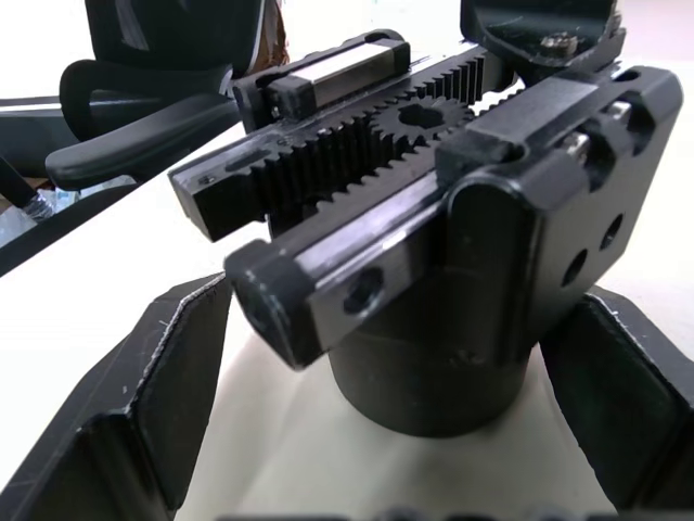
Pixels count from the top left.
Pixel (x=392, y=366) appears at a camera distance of 3 in.
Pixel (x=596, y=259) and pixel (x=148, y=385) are 3 in apart.
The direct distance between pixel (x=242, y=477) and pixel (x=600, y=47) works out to 4 in.
